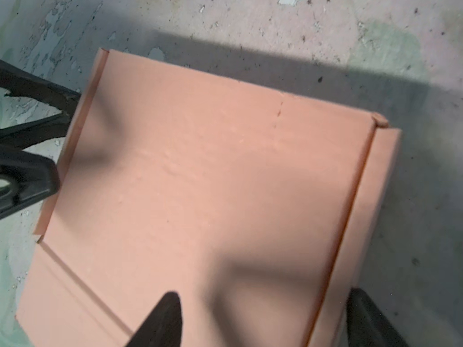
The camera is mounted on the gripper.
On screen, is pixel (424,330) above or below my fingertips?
below
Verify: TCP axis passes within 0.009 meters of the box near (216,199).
no
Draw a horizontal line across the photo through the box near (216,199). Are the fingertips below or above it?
below
